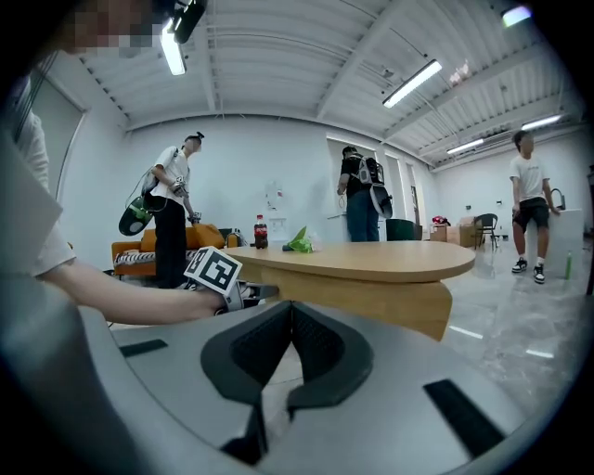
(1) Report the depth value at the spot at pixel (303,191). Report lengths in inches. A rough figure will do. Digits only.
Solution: 92
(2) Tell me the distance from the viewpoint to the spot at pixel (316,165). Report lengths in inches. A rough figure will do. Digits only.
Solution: 96
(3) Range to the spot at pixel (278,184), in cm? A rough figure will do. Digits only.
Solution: 199
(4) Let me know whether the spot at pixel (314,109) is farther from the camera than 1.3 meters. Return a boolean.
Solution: True
